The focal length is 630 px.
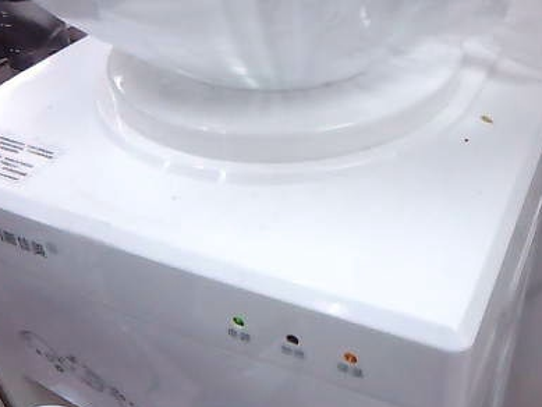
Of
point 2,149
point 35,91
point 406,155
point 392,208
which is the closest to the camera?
point 392,208

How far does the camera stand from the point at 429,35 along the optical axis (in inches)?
10.15

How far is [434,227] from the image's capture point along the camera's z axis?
0.251m

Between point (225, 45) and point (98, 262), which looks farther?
point (98, 262)

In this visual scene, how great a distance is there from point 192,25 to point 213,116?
0.065 meters

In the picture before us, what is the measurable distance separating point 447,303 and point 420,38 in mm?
110

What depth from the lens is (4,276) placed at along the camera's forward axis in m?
0.331

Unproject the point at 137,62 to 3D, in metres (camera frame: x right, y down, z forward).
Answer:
(-0.069, -0.073, 0.334)

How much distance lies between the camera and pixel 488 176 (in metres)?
0.274

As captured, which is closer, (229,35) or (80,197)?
(229,35)

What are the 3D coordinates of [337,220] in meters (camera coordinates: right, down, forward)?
(0.028, 0.007, 0.260)

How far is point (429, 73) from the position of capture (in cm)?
31.2

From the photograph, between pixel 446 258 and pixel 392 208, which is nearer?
pixel 446 258

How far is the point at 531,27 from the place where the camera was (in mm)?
313

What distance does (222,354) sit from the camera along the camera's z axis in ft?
0.895

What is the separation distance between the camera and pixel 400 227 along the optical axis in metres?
0.253

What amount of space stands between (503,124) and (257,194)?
0.129 metres

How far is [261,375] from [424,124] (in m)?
0.140

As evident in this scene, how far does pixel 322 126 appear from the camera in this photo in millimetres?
285

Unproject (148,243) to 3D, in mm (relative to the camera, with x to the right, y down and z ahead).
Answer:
(-49, 16, 262)

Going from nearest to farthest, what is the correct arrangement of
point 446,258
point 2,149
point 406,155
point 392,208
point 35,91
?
point 446,258
point 392,208
point 406,155
point 2,149
point 35,91

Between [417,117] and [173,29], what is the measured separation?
12.5cm

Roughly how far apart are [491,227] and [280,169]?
0.096 m
